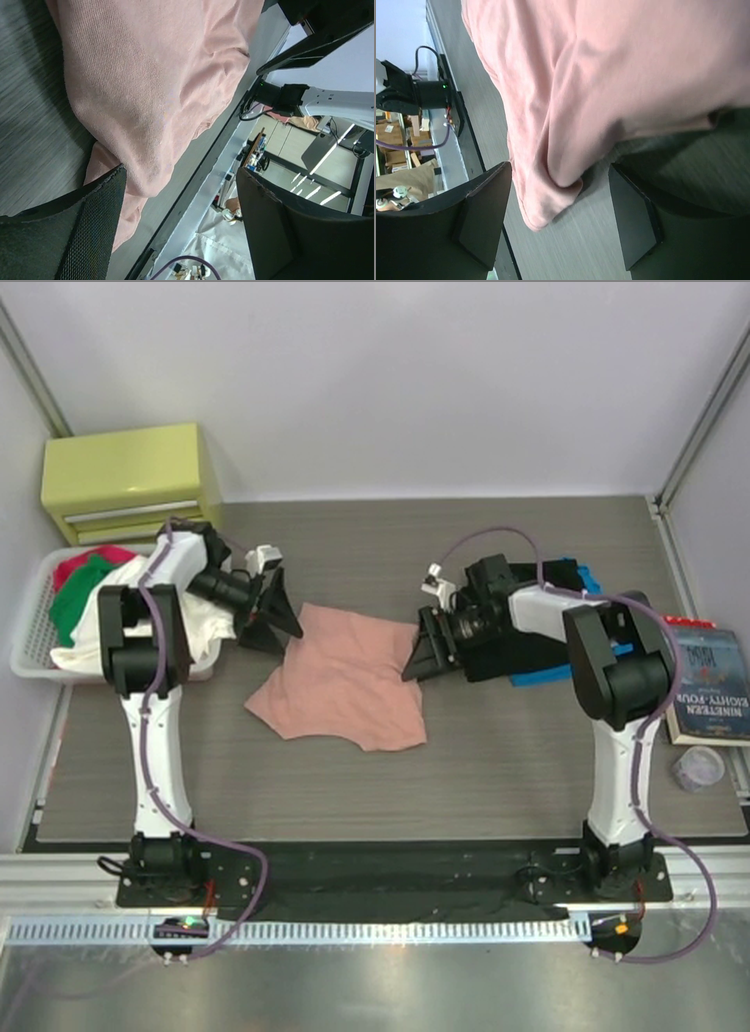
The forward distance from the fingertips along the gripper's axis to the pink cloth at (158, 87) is 31 mm.
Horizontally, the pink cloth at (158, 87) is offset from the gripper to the left.
